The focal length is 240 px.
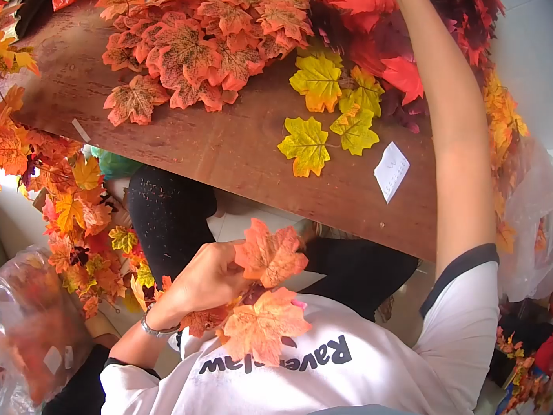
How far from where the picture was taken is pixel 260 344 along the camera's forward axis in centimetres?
21.5

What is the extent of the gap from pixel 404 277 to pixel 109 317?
3.379 feet

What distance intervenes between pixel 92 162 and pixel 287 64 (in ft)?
1.51

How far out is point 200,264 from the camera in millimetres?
242

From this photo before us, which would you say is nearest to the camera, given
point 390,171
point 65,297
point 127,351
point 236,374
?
point 236,374

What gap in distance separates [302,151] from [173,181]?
0.20m

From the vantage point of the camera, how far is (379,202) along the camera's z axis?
0.42 metres

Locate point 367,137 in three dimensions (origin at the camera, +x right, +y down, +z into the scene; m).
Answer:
(0.162, -0.120, 0.393)

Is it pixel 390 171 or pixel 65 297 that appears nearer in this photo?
pixel 390 171

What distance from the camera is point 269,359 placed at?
0.20m

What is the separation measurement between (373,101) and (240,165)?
0.27m

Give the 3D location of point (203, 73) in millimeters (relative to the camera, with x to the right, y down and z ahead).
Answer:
(-91, -177, 272)

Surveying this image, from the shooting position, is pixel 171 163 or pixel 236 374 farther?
pixel 171 163

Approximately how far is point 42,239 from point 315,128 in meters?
1.05

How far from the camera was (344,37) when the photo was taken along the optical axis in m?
0.37

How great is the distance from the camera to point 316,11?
286mm

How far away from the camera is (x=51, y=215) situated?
54.5 centimetres

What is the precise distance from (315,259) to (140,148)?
0.51 metres

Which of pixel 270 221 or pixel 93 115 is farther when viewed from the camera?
pixel 270 221

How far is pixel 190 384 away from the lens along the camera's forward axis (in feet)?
0.65

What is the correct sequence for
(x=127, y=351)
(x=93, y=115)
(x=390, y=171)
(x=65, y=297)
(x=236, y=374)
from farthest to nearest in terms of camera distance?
(x=65, y=297), (x=390, y=171), (x=93, y=115), (x=127, y=351), (x=236, y=374)

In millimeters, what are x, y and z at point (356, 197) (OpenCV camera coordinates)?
(139, -16, 406)

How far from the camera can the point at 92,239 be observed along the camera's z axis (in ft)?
2.23
